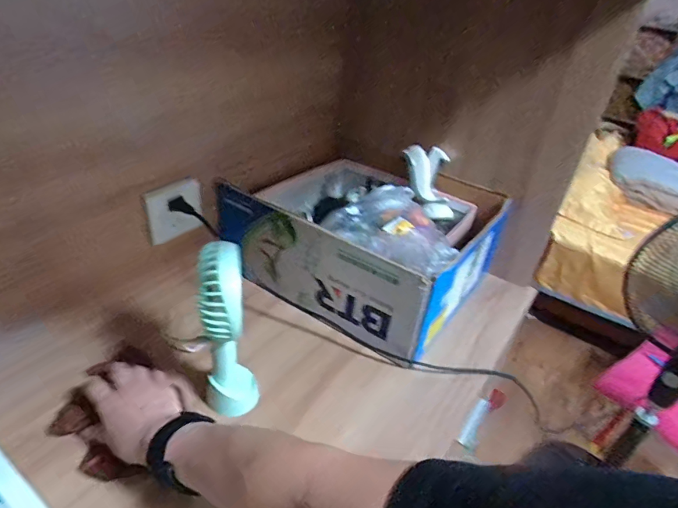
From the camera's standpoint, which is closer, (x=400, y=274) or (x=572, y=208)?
(x=400, y=274)

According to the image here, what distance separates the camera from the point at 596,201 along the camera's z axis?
6.051ft

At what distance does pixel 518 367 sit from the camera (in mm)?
1694

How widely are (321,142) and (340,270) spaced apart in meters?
0.398

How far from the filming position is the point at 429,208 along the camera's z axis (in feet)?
2.558

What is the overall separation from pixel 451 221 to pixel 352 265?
10.43 inches

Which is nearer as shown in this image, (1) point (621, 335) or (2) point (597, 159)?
(1) point (621, 335)

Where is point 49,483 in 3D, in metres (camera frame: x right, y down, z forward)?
(-0.302, 0.239, 0.467)

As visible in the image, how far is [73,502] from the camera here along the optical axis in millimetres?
457

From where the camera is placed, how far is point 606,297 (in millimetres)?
1801

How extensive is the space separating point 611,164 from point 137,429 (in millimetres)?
2550

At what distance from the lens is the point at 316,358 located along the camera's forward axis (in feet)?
2.088

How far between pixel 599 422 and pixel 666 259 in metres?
0.771

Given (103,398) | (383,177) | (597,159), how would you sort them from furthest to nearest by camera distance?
(597,159), (383,177), (103,398)

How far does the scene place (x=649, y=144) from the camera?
2.346 meters

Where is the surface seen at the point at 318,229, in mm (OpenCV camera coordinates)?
(-28, -34, 611)

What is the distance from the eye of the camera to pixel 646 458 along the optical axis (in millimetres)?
1399

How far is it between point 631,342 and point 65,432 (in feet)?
6.628

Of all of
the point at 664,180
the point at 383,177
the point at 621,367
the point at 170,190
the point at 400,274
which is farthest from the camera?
the point at 664,180

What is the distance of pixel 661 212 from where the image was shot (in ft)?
6.613

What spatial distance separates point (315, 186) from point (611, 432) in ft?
4.198

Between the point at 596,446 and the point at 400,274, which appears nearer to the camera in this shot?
the point at 400,274

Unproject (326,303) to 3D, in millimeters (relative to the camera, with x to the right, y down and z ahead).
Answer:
(-18, 73, 660)
